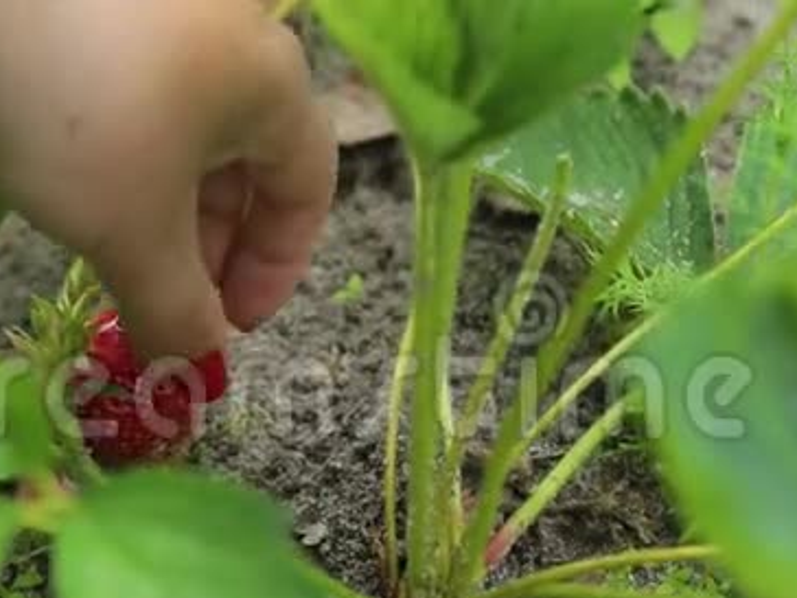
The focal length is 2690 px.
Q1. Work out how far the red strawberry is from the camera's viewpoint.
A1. 0.53 m.

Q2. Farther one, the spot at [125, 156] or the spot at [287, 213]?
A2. The spot at [287, 213].

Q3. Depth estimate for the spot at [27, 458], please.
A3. 0.39 m.

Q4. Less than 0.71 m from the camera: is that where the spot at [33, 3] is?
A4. Yes.

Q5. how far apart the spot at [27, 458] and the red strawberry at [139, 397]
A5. 0.13 m.

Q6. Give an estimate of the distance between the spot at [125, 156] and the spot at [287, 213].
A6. 0.07 m.

